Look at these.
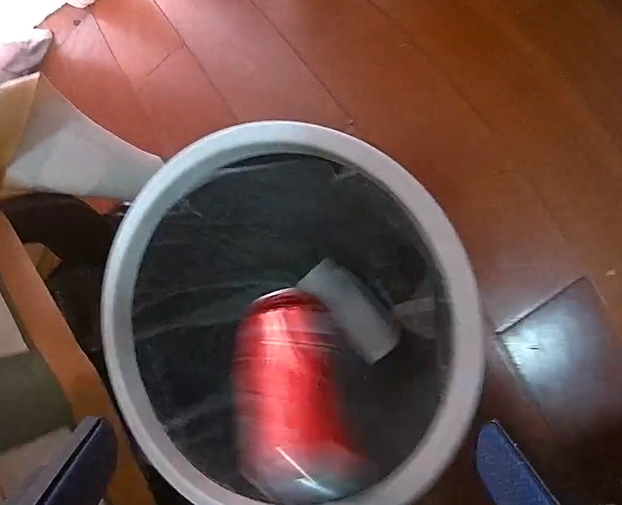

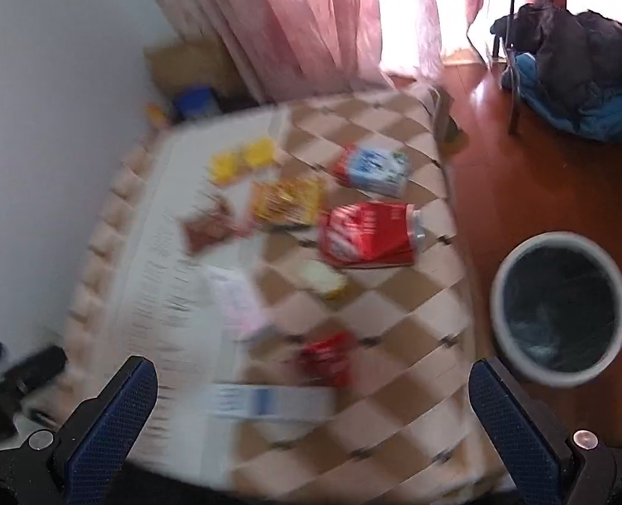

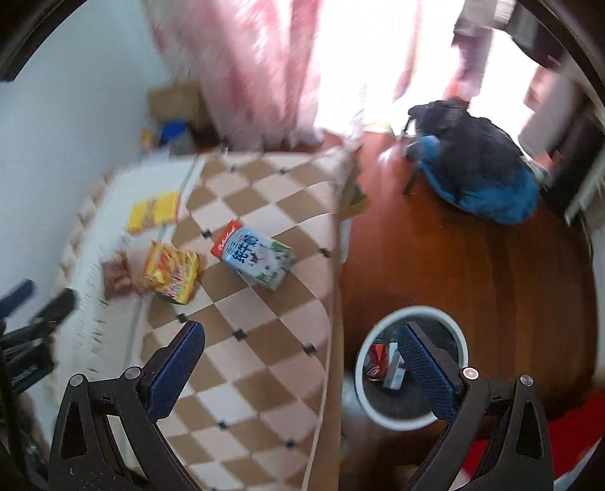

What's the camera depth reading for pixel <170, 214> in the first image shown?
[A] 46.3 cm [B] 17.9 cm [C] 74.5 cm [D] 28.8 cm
[D] 28.8 cm
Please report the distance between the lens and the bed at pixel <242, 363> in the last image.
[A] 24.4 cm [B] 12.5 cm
[A] 24.4 cm
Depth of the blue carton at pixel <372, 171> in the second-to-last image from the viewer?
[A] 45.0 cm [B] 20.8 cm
[A] 45.0 cm
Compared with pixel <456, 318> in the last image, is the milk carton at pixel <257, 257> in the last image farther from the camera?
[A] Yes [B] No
[B] No
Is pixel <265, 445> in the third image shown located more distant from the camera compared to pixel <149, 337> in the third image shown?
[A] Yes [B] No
[B] No
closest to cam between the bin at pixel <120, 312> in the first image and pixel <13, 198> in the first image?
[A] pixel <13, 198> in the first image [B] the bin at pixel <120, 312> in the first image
[B] the bin at pixel <120, 312> in the first image
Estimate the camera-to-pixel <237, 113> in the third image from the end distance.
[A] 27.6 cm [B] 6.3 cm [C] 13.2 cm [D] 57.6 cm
[D] 57.6 cm
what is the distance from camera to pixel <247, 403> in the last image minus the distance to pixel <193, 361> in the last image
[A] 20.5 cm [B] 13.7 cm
[B] 13.7 cm
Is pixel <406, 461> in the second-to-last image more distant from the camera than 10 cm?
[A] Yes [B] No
[A] Yes
